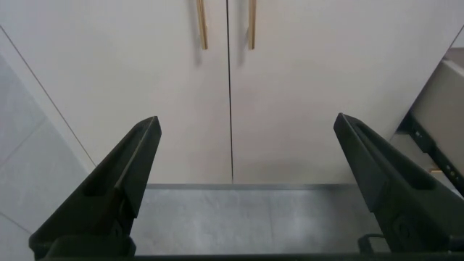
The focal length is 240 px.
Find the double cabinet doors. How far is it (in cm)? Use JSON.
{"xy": [232, 87], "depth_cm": 42.2}
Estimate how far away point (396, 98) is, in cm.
45.1
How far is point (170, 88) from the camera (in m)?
0.42
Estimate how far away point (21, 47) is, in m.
0.37
